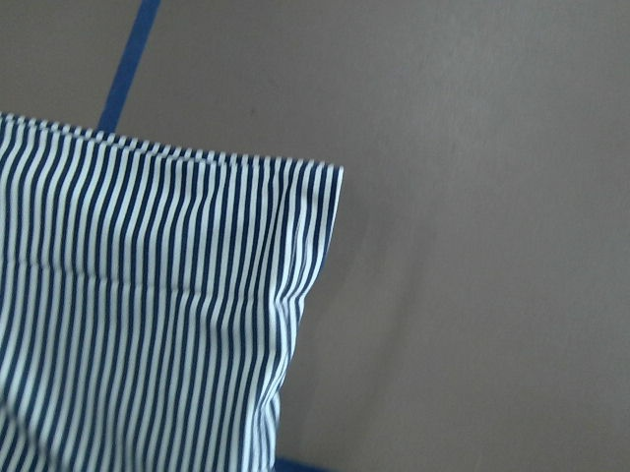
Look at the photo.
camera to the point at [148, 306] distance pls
Close to 24 cm.

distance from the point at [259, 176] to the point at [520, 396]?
I get 19 cm.

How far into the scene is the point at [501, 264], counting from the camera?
Approximately 26 cm.

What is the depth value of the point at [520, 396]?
That's 26 cm.

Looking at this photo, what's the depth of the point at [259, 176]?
About 25 cm from the camera.

